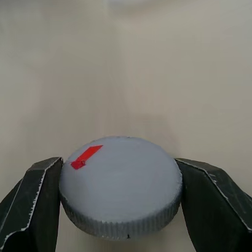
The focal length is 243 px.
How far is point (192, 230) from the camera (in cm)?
8.1
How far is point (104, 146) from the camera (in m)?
0.10
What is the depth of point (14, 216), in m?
0.06
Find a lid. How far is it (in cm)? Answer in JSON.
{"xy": [120, 186], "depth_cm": 8.5}
